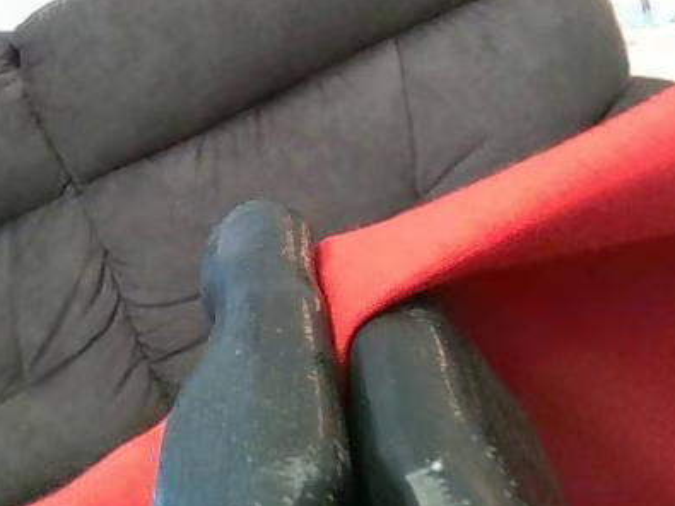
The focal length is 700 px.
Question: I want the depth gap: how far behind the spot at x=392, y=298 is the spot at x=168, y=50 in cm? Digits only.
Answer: 68.6

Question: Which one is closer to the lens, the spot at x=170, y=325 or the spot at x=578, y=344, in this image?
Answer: spot at x=578, y=344

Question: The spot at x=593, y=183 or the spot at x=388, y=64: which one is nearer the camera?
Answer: spot at x=593, y=183

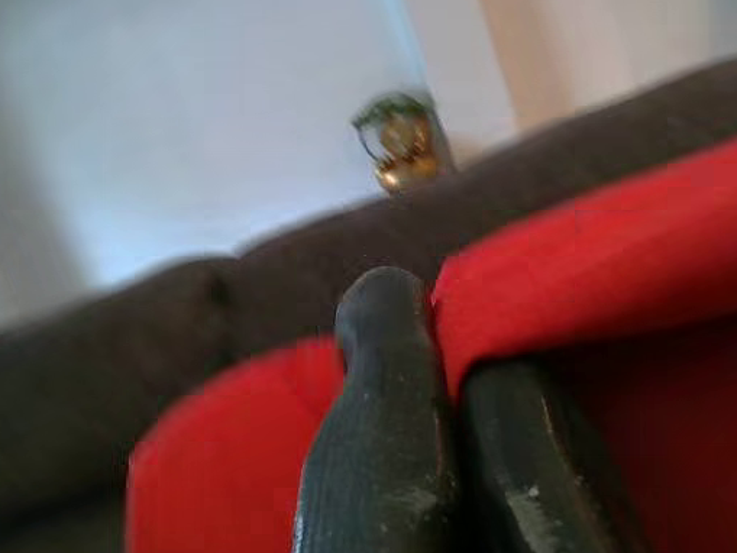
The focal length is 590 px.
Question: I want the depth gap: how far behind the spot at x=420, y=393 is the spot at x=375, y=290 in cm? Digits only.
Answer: 2.0

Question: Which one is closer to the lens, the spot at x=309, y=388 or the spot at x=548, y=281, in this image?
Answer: spot at x=548, y=281

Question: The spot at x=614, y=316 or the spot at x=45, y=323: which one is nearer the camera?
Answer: spot at x=614, y=316

